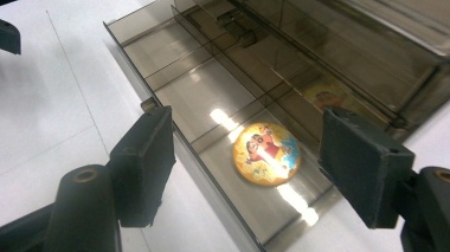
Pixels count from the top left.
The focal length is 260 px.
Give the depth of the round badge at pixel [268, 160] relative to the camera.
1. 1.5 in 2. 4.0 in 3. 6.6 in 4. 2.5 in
3
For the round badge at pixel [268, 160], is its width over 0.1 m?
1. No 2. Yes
1
